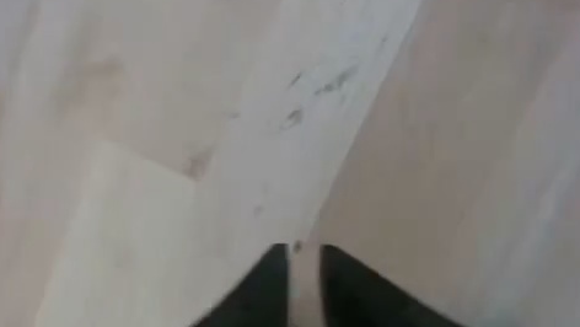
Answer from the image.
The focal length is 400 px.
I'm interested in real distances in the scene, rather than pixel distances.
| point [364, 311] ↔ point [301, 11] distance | 10.9 cm |
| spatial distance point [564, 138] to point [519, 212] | 2.7 cm |
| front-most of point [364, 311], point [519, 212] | Point [364, 311] |
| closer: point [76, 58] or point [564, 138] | Point [564, 138] |
